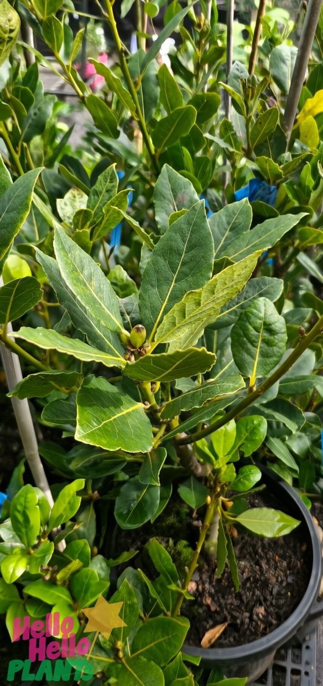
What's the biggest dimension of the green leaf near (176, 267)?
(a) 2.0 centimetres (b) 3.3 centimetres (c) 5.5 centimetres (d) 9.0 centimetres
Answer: (d)
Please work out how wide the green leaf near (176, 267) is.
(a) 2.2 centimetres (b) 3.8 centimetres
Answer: (b)
